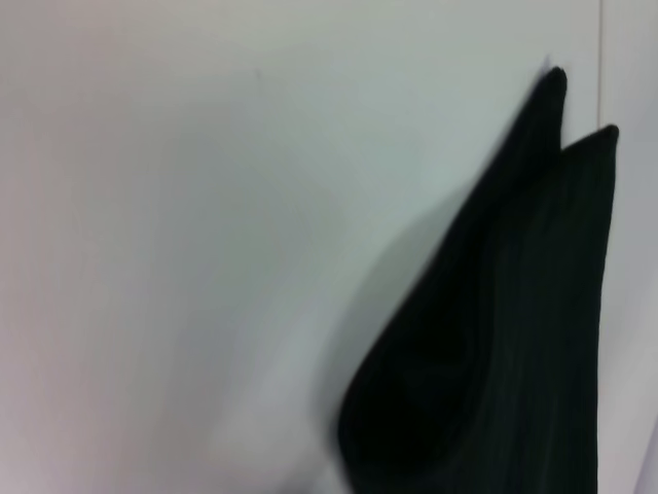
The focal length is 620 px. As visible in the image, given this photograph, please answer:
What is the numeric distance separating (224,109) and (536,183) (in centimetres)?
18.0

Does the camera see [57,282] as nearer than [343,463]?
Yes

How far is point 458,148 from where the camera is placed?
222mm

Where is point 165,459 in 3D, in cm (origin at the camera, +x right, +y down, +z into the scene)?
(-3.2, 4.3, 13.0)

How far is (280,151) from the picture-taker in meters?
0.142

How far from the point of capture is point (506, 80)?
246mm

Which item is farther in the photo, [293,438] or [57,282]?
[293,438]

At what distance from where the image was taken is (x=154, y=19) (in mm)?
108

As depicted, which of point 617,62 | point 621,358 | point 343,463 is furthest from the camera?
point 621,358

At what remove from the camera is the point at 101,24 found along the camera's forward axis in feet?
0.329

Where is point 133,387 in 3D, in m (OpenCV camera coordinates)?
(-0.036, 0.026, 0.120)

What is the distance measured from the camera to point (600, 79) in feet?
1.178

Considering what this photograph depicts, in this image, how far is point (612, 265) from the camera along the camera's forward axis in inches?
19.45

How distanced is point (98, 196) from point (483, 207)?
17.1 cm

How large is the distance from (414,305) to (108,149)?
0.439 feet

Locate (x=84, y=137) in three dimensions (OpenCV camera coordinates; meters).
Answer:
(-0.038, -0.018, 0.102)

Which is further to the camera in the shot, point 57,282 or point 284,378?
point 284,378

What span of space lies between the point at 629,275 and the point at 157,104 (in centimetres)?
56.1

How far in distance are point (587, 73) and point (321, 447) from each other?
0.256 m

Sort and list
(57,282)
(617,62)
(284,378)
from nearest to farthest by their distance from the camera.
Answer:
1. (57,282)
2. (284,378)
3. (617,62)

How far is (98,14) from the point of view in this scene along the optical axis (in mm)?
100

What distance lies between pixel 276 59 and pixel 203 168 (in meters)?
0.031

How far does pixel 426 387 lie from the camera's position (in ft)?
0.670
